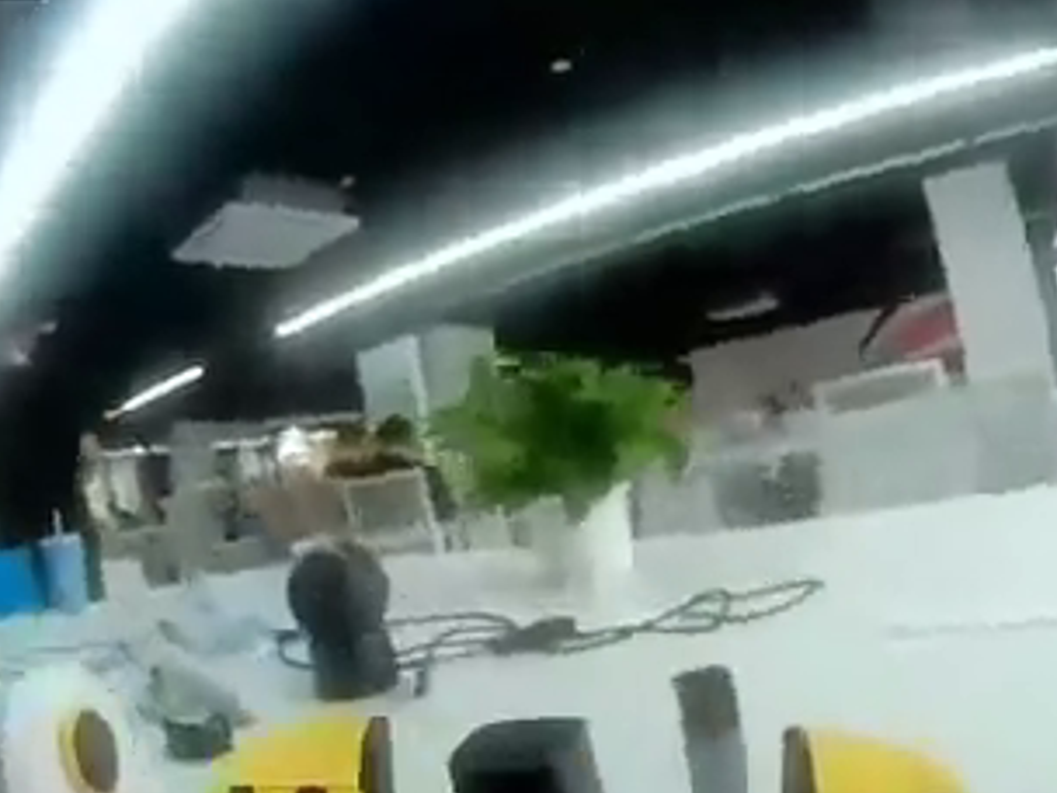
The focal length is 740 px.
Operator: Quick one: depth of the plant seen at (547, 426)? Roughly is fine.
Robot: Close to 92 cm.
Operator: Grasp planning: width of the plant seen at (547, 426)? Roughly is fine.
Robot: Best guess: 18 cm.
